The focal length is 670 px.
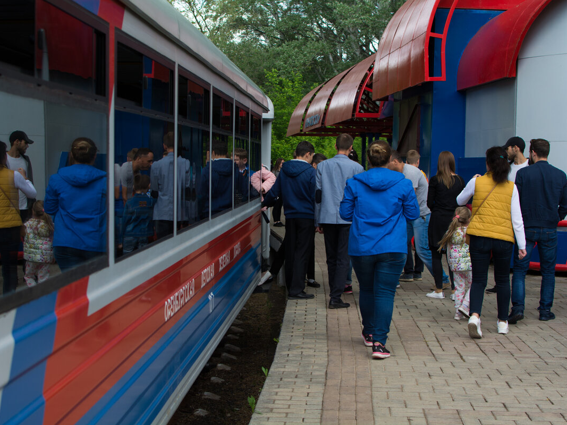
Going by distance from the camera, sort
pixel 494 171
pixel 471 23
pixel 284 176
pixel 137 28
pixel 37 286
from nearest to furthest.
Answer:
1. pixel 37 286
2. pixel 137 28
3. pixel 494 171
4. pixel 284 176
5. pixel 471 23

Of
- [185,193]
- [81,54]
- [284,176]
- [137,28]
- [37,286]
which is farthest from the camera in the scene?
[284,176]

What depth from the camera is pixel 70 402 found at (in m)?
2.38

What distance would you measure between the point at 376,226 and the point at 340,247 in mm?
2031

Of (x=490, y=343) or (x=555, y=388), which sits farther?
(x=490, y=343)

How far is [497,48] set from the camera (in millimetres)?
9922

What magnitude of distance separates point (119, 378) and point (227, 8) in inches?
1613

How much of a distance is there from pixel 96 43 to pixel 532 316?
569 centimetres

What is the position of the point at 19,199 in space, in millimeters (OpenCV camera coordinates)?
(-832, -41, 2103)

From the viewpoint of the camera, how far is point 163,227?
3714mm

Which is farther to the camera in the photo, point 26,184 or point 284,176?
point 284,176

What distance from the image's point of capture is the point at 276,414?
418cm

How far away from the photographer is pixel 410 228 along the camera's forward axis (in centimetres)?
867

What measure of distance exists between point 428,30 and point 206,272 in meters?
7.24

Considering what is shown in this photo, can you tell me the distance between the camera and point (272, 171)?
19201 millimetres

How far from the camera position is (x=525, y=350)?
5705 millimetres

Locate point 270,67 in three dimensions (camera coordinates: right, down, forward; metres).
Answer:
(-0.73, -8.30, 38.40)

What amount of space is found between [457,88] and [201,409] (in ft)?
28.2

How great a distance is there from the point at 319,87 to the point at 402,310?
1724cm

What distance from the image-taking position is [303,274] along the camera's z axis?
7.91 metres

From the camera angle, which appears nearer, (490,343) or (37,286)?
(37,286)

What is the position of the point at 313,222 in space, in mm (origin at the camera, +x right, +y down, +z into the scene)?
(344, 114, 7801)

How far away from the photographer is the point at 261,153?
9.04m
